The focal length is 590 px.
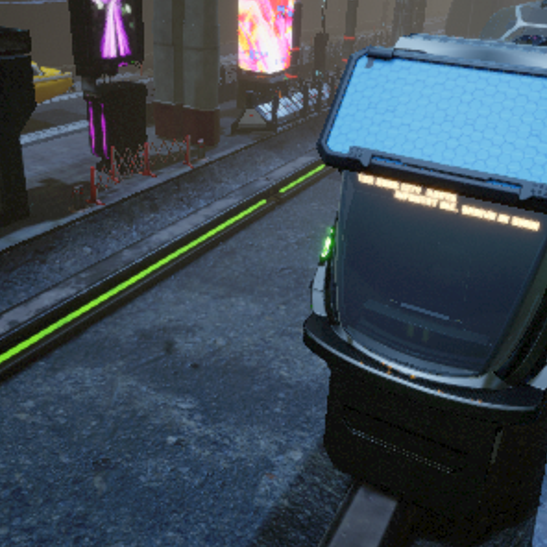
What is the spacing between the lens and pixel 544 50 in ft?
18.4

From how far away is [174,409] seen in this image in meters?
9.67

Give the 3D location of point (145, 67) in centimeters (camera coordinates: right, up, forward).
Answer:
(-660, 1074, 2975)

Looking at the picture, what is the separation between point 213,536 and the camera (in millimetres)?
7768

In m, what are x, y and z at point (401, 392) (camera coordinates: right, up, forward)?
(1.28, -1.14, 5.99)

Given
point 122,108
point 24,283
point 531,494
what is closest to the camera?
point 531,494

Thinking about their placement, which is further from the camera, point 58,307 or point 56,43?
point 56,43

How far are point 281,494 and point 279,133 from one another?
14185 mm

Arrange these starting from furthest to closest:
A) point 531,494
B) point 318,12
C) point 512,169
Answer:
point 318,12, point 531,494, point 512,169

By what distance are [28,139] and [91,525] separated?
13554 mm

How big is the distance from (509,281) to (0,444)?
734cm

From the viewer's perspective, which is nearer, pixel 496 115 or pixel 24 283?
pixel 496 115

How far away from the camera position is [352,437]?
23.7 ft

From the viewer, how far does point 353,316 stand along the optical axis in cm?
664

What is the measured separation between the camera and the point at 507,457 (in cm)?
841

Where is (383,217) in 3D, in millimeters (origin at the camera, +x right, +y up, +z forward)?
(1421, 752, 7494)

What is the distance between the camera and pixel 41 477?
8475mm

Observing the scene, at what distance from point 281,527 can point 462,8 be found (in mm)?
32905

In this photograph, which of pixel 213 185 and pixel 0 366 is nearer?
pixel 0 366

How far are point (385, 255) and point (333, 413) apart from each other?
2027mm

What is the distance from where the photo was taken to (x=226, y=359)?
10.8 m

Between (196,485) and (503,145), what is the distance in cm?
600

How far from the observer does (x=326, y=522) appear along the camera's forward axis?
7.99 m
